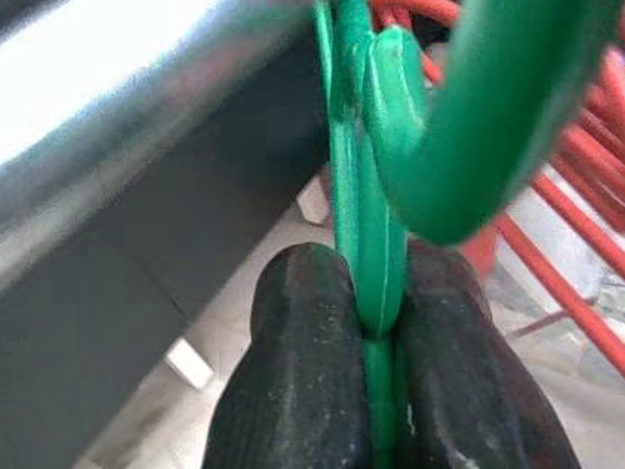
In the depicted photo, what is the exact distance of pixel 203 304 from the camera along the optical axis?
0.83 m

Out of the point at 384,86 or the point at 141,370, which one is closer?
the point at 384,86

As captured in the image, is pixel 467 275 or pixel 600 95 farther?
pixel 600 95

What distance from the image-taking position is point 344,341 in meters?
0.07

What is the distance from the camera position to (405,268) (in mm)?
81

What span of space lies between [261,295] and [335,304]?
1.4 centimetres

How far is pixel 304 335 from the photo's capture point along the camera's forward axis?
2.65 inches

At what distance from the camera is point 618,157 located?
15.3 cm

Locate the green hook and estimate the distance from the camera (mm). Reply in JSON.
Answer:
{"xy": [492, 99], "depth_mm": 52}

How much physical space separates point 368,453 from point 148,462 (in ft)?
3.16

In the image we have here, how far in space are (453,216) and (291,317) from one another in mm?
22

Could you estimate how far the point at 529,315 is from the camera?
35.79 inches

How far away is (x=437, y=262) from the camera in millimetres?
82

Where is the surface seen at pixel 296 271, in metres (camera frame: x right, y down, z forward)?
(-0.002, 0.005, 0.079)

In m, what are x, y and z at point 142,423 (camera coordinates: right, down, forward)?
(-0.270, 0.305, 0.976)

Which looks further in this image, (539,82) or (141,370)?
(141,370)

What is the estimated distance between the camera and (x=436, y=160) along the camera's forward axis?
0.197 feet

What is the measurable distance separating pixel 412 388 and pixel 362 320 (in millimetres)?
13
